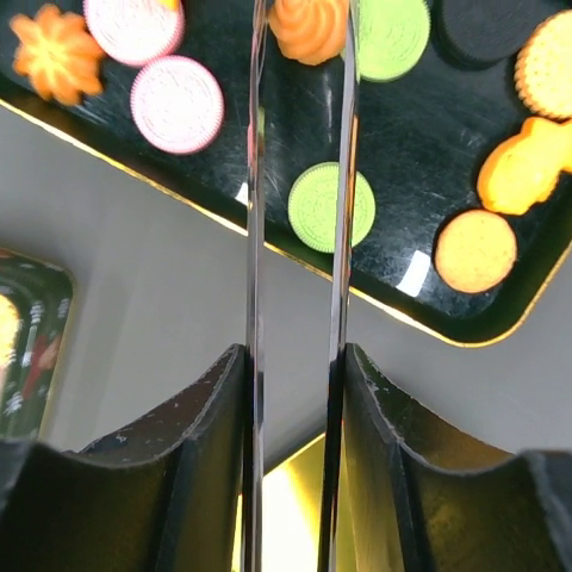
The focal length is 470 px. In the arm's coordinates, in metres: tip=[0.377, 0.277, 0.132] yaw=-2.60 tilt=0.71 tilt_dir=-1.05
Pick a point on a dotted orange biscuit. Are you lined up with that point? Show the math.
Dotted orange biscuit: at (476, 253)
Where the gripper would land if it went straight down: (294, 292)
Offset right in the picture: about 0.096 m
Offset up in the picture: about 0.023 m
Picture right, in the arm's axes = (cos(yaw), sin(yaw)) = (cos(-2.60), sin(-2.60)) = (-0.857, -0.516)
Picture up, in the arm's axes = (-sin(yaw), cos(yaw)) = (0.516, -0.857)
Move = offset right * picture right + offset up * picture up = 0.096 * (-0.857, -0.516) + 0.023 * (0.516, -0.857) = (-0.070, -0.069) m
New position = tip + move = (0.377, 0.277) + (-0.070, -0.069) = (0.307, 0.208) m
Distance to move = sqrt((-0.070)^2 + (-0.069)^2) = 0.098 m
Lined up (within 0.02 m)? 0.098 >= 0.02, so no
